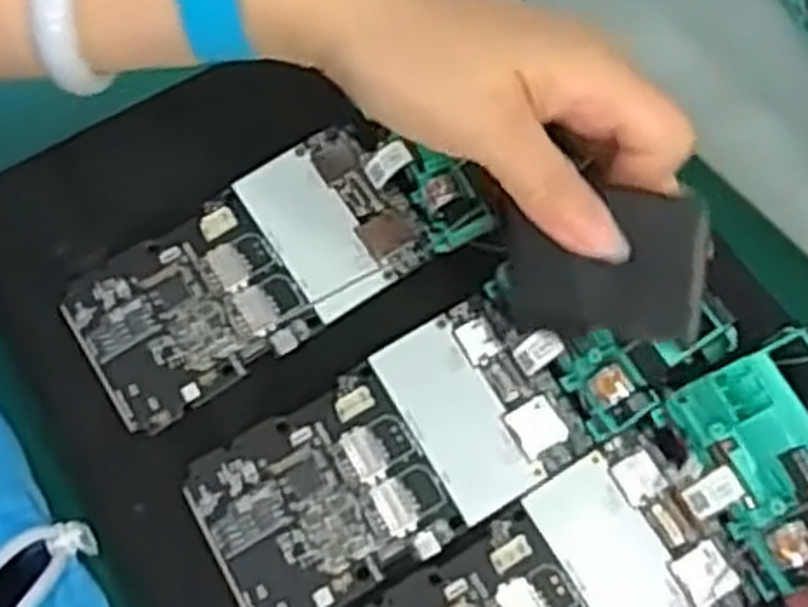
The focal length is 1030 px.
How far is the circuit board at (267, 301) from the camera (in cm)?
37.9
